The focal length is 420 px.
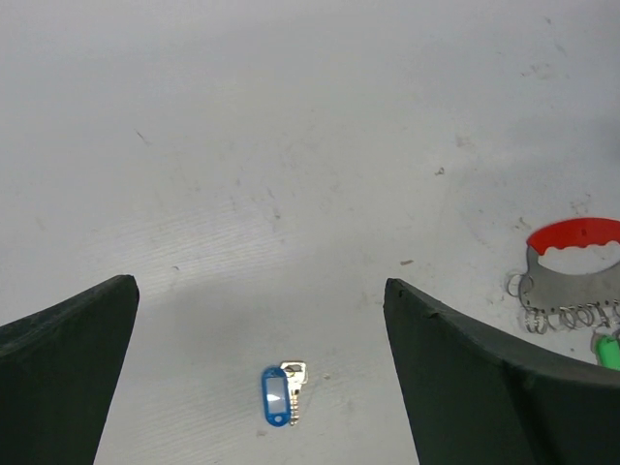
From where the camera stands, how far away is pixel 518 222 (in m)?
0.418

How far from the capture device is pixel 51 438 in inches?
3.49

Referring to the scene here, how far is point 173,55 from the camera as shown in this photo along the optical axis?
0.358 m

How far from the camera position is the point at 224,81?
36.6 centimetres

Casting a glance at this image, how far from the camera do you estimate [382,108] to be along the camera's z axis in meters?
0.398

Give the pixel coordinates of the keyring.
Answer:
(581,266)

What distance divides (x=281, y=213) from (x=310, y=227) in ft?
0.093

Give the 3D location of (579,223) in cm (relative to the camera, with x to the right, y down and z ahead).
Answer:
(26.4, -0.9, 43.3)

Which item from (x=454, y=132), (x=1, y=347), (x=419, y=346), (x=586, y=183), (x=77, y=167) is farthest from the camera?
(x=586, y=183)

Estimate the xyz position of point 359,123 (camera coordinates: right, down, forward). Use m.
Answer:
(0.045, -0.100, 0.391)

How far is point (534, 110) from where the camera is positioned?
435mm

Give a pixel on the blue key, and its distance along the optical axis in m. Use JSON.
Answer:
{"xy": [277, 396], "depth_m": 0.348}

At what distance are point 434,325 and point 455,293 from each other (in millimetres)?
311

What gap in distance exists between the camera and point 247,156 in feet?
1.195

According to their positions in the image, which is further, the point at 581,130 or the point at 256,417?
the point at 581,130

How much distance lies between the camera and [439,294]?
39.2cm

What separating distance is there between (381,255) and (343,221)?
4.6 centimetres

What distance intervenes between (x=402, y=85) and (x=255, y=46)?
0.467 ft

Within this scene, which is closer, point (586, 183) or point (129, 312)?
point (129, 312)
